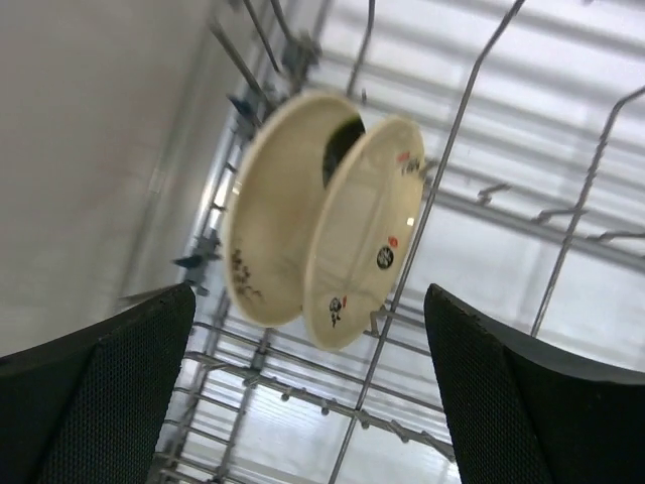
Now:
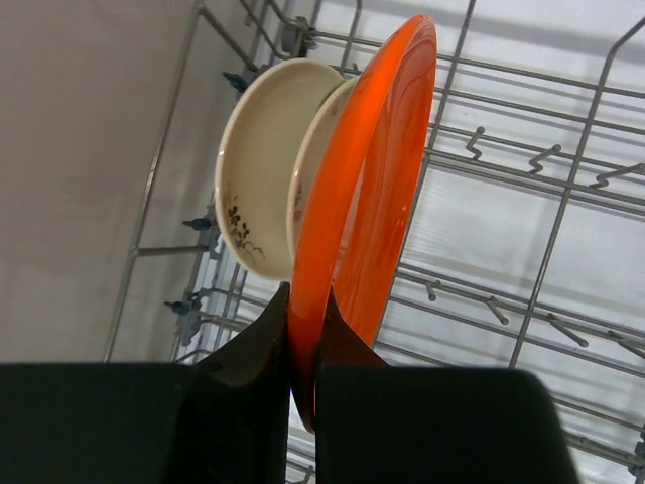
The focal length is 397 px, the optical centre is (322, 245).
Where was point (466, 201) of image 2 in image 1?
[466, 241]
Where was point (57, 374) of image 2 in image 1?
on the gripper
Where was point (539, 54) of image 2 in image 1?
[545, 99]
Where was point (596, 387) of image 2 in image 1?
hidden
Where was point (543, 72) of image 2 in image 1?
[548, 117]
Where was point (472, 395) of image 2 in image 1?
on the gripper
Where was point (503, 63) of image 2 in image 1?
[510, 104]
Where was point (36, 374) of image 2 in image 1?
on the gripper
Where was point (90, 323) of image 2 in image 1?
hidden
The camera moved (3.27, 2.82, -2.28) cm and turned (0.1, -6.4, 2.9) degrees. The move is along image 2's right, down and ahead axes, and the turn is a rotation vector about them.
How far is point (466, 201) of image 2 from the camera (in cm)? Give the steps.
Match in image 1: (466, 241)
Lens distortion: small
Corrected for the turn = (466, 241) rotated by (-0.1, 6.4, -2.9) degrees = (518, 233)
Parallax in x = 518 − 466 = 52 px
Pixels from centre = 518 − 322 = 196 px
Depth = (focal length × move right − pixels from centre × move ahead) / parallax = (397 × 3.27 − 196 × (-2.28)) / 52 = (1298.19 − (-446.88)) / 52 = 1745.07 / 52 = 33.6 cm
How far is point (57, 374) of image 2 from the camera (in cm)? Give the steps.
Match in image 1: it moves with the camera, so can't triangulate
Estimated depth ≈ 3.4 cm
